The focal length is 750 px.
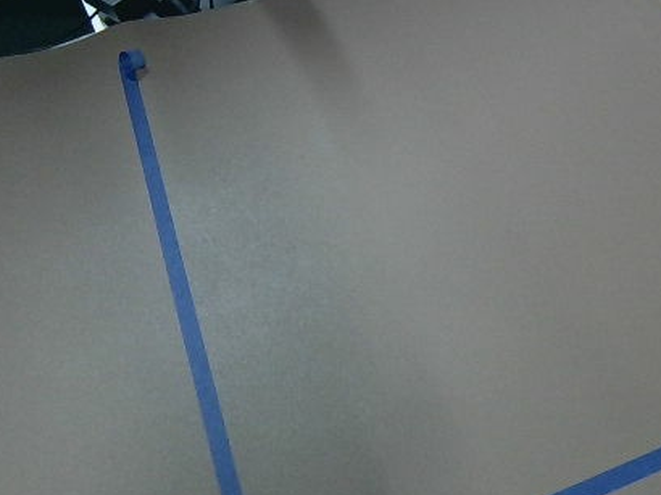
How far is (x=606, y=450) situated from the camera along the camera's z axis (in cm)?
38.7

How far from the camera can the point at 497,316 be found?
42.6cm

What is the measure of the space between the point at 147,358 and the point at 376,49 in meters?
0.263

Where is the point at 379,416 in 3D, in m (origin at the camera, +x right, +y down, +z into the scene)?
(0.027, 0.090, 0.404)

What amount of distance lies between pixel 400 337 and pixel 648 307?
0.479 ft

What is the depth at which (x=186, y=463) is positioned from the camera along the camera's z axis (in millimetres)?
400

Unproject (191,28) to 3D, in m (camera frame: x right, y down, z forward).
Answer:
(-0.101, -0.160, 0.545)

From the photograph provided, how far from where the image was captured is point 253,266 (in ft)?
1.481

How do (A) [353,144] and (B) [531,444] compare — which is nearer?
(B) [531,444]

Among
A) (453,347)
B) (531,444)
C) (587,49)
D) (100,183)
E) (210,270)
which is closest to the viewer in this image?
(531,444)

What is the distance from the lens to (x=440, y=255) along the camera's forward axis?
44.7cm

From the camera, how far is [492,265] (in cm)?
44.1

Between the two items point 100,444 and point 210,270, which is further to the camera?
point 210,270

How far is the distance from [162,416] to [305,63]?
0.256 m

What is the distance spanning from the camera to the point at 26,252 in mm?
464

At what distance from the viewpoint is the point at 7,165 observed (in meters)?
0.496

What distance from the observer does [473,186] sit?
469 mm

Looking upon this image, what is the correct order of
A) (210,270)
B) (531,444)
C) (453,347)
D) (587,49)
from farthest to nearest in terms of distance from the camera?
(587,49) → (210,270) → (453,347) → (531,444)

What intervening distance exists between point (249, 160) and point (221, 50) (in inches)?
3.90

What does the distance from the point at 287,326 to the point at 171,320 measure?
66mm

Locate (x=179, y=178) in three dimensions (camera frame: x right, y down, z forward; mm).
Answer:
(-95, -45, 484)

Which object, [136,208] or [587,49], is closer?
[136,208]

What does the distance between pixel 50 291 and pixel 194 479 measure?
142 mm
